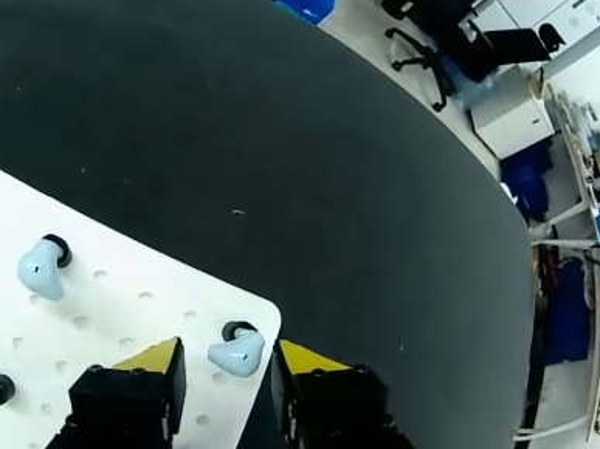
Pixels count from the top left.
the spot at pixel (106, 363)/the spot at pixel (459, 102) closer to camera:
The spot at pixel (106, 363).
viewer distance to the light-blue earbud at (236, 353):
10 cm.
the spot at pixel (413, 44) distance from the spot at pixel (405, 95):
214 cm.
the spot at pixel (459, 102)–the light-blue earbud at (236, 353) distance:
270 cm.
